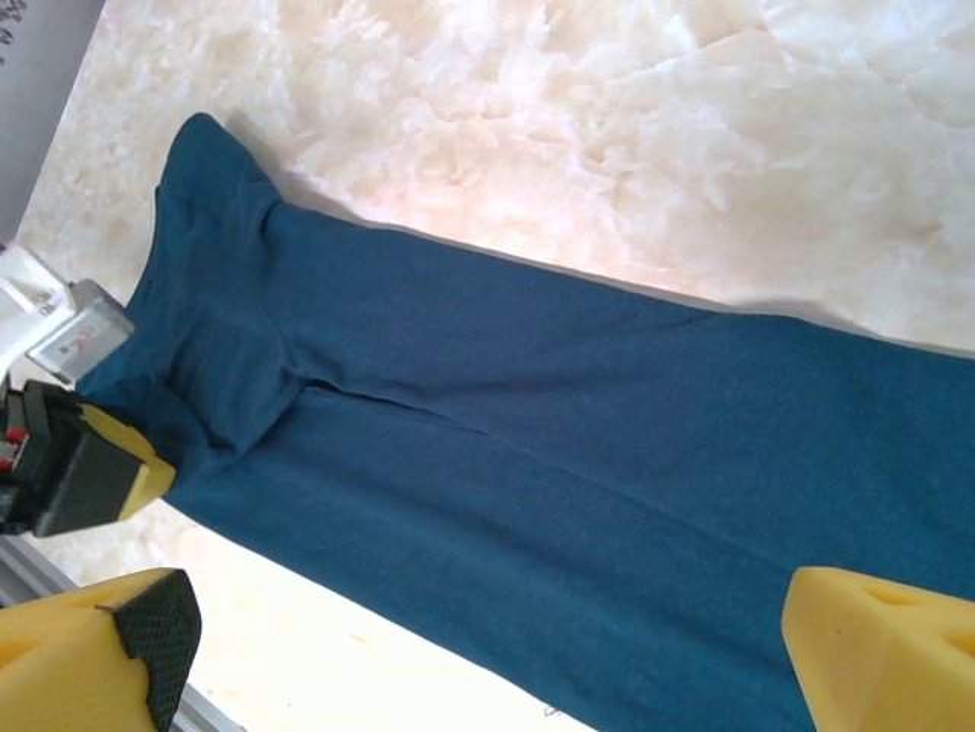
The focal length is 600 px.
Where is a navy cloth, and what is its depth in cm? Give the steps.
Pixel: (576, 479)
Endpoints: (473, 661), (593, 283)
Span in the image = √((593 − 473)² + (661 − 283)²) = 397 px
Real span ≈ 19.6 cm
Depth = focal length × real span ÷ span in the image = 600 × 19.6 ÷ 397 = 29.6 cm
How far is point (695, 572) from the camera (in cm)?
25.6
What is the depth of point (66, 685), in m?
0.067
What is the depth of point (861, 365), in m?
0.245
